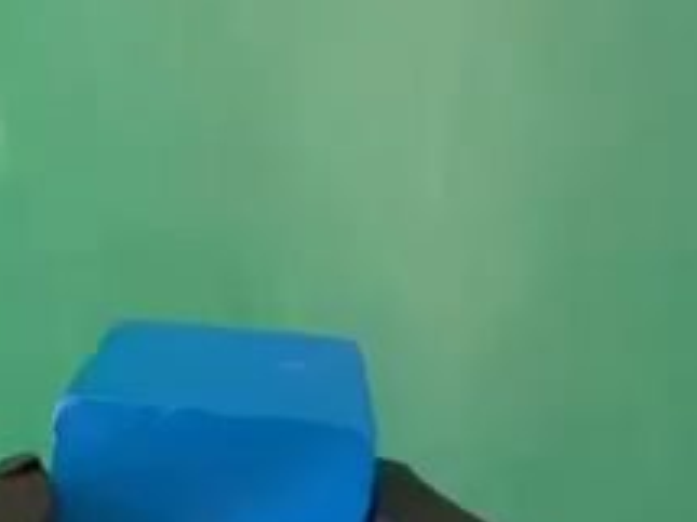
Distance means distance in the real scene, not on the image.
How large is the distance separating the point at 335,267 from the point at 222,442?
14.6 cm

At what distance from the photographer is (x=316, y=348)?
0.118 meters

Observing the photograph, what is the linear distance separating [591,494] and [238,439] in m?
0.162

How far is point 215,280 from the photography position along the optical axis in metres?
0.234

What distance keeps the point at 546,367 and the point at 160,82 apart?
105 millimetres

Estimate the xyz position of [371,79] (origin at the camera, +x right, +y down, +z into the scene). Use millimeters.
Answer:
(4, -40, 242)

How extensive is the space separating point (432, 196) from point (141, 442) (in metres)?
0.156

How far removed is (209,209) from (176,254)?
1.2 centimetres

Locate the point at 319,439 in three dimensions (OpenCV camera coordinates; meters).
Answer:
(-0.003, 0.016, 0.093)

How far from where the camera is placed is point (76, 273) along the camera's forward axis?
0.231 m

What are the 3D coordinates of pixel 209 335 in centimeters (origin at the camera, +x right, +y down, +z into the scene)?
(-1.6, 0.8, 11.9)

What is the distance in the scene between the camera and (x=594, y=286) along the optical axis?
9.56 inches

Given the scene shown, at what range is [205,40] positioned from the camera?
23.9 cm

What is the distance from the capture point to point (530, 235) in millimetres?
242

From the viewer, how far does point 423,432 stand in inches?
9.30

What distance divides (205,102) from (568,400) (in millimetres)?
102

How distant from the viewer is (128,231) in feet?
0.765

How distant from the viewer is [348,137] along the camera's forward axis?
0.787 feet
